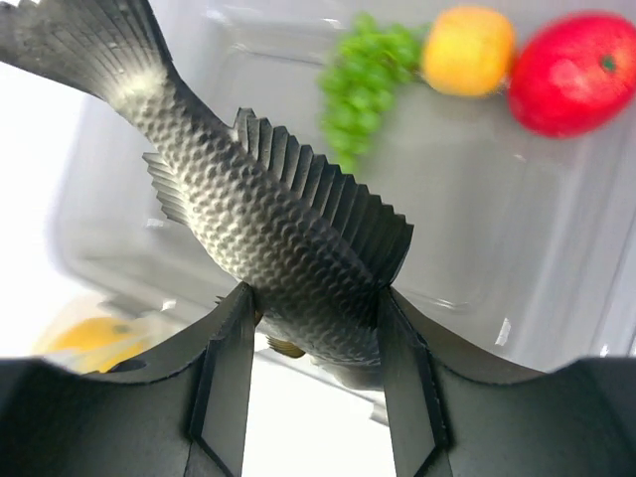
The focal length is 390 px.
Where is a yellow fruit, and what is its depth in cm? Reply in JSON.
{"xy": [469, 47], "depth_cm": 26.8}
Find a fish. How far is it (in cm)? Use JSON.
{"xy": [285, 223], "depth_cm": 12.4}
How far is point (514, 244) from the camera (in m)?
0.31
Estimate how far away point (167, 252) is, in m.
0.39
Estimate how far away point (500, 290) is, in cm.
30.9
